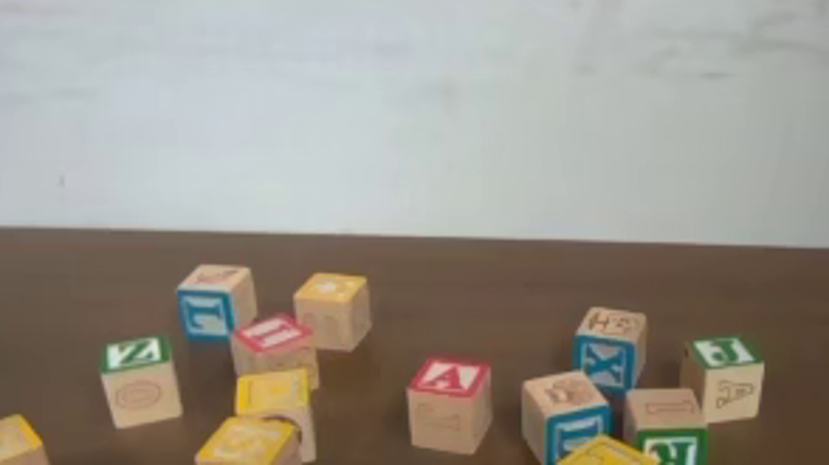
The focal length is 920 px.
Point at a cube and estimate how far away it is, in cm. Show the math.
Location: (452, 384)
Edge pixels: (449, 359), (449, 449)
Apparent size = 449 - 359 = 90 px
True size ≈ 4.2 cm
Depth = focal length * true size / apparent size = 920 * 4.2 / 90 = 42.9 cm
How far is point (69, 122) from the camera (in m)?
0.616
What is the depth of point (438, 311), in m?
0.548
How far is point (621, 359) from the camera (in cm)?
45.7
